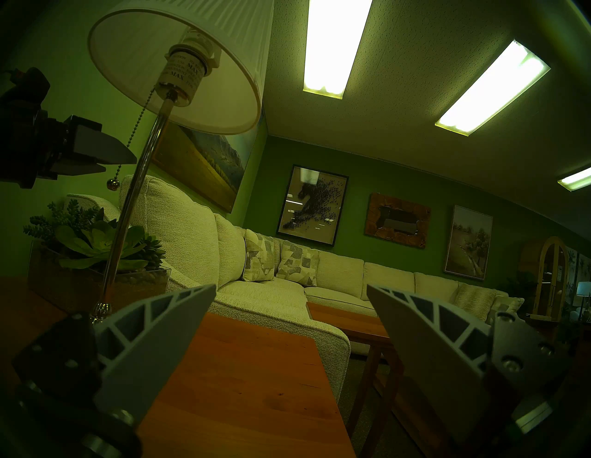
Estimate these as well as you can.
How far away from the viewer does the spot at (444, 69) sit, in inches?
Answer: 58.9 in
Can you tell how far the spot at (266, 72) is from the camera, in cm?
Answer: 203.1 cm
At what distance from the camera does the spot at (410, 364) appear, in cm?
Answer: 7.9 cm
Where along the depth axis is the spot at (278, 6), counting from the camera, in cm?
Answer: 136.8 cm
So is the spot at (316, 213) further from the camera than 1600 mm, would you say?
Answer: Yes
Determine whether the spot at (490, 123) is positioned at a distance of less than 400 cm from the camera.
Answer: Yes
